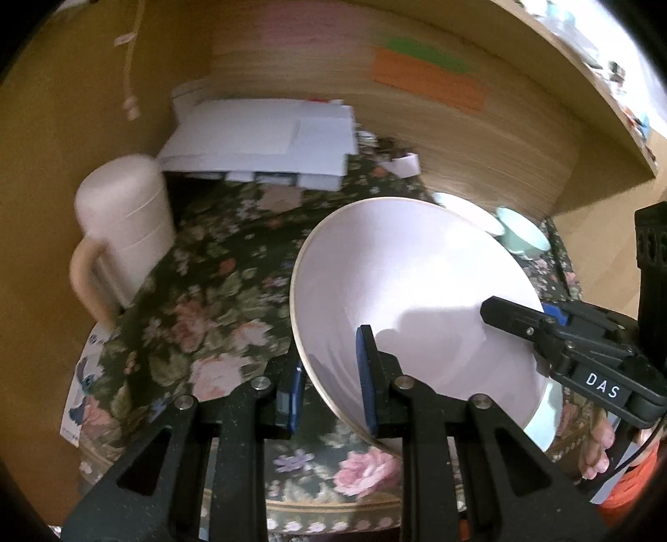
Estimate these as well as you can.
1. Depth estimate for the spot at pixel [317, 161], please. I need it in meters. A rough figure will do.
0.22 m
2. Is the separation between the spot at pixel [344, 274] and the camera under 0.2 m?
yes
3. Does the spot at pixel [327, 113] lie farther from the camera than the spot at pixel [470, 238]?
yes
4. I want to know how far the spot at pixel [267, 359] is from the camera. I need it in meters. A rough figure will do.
0.20 m
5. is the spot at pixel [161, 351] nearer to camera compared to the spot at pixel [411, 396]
no
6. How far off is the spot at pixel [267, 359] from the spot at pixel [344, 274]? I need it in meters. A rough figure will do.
0.11 m
